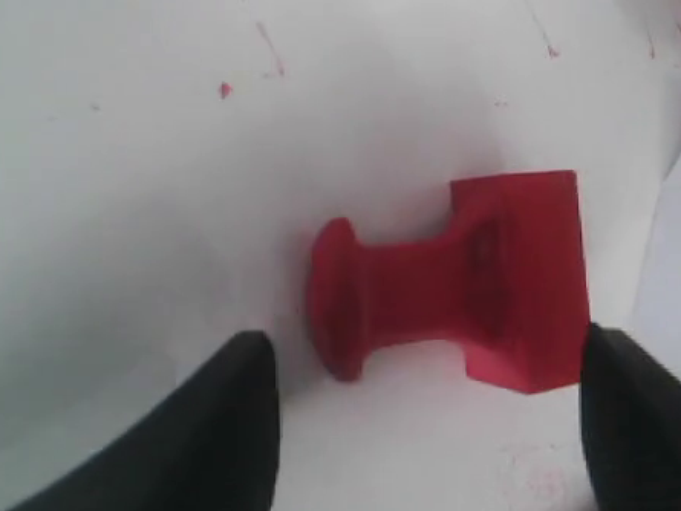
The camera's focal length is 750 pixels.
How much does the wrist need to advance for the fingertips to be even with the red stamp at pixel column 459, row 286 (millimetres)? ~35 millimetres
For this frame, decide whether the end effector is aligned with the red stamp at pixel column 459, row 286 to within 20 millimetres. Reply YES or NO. YES
